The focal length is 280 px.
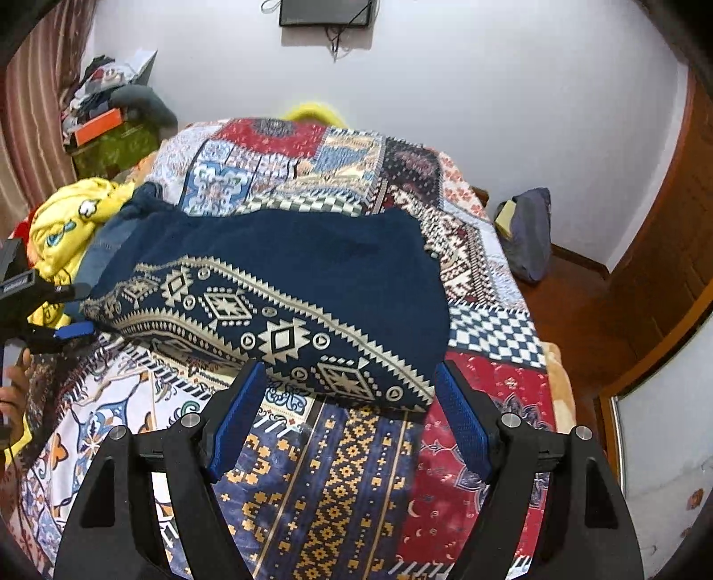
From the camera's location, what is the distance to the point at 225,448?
0.216 ft

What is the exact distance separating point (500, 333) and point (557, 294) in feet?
4.05

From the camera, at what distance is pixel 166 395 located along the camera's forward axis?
0.625 ft

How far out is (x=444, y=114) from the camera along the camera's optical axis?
99.4 centimetres

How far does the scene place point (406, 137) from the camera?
112.0cm

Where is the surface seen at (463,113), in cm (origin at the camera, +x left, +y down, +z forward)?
(-52.5, -82.6, 96.6)

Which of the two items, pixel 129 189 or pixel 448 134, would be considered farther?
pixel 448 134

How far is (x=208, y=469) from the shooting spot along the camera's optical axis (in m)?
0.06

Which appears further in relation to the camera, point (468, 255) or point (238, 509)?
point (468, 255)

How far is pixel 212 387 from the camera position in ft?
0.67

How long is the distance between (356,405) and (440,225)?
0.34m

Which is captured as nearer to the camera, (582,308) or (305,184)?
(305,184)

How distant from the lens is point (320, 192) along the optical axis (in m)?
0.41

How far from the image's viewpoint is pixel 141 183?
1.309ft

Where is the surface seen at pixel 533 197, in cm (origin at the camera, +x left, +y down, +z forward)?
(-89.6, -46.8, 104.0)

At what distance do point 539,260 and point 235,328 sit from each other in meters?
1.39

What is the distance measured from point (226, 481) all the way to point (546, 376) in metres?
0.33

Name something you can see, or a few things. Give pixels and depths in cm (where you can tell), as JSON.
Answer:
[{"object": "yellow blanket", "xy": [71, 223]}, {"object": "patchwork bed cover", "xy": [339, 482], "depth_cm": 16.9}, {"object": "folded navy garment", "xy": [285, 286], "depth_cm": 21.5}]
